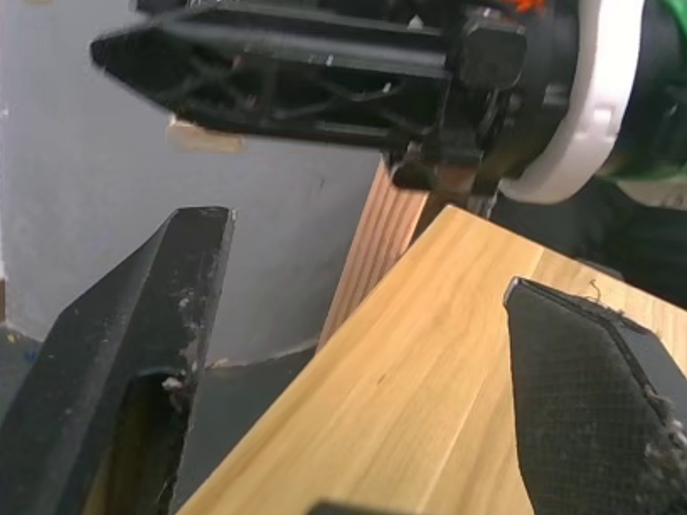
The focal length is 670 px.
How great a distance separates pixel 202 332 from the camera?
6.9 centimetres

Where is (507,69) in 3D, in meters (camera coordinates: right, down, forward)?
(0.034, -0.039, 0.137)

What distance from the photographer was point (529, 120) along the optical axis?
0.493 feet

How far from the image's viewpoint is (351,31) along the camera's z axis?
5.32 inches

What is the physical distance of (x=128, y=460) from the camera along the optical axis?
65mm

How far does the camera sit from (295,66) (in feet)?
0.434

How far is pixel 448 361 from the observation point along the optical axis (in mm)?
400

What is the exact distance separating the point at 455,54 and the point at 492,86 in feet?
0.035

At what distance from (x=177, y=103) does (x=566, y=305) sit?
0.299 feet

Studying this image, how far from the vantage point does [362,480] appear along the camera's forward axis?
1.093 feet

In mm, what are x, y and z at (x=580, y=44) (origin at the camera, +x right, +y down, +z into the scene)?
(54, -48, 148)

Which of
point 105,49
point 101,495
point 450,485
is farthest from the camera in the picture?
point 450,485

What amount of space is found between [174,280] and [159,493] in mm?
23

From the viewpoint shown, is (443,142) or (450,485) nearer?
(443,142)

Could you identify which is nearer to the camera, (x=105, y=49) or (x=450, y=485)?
(x=105, y=49)

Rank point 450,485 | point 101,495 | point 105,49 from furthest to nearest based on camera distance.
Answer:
point 450,485
point 105,49
point 101,495

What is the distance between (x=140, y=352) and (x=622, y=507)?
5.2 cm

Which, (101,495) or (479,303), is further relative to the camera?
(479,303)

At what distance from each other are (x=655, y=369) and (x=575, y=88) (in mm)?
92

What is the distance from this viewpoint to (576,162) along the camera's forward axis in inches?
6.13

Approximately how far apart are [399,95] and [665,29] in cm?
7.1

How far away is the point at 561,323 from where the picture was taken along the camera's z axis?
0.293 feet

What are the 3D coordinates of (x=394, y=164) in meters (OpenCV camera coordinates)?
(0.012, -0.023, 0.159)
